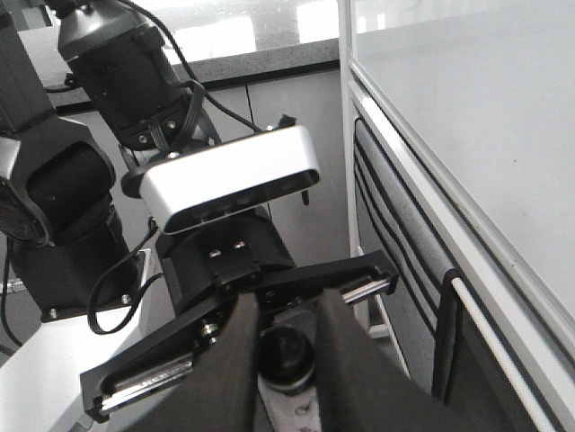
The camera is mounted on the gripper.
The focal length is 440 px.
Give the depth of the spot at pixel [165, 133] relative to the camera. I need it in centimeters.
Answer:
27.4 centimeters
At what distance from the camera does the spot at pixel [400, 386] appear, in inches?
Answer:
2.8 inches
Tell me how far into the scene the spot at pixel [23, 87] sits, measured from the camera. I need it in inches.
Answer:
13.2 inches
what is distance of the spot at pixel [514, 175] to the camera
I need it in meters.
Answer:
0.289 meters
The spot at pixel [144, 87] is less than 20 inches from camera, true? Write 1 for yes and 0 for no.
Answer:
1
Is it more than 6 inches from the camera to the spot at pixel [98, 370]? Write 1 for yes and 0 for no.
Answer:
1
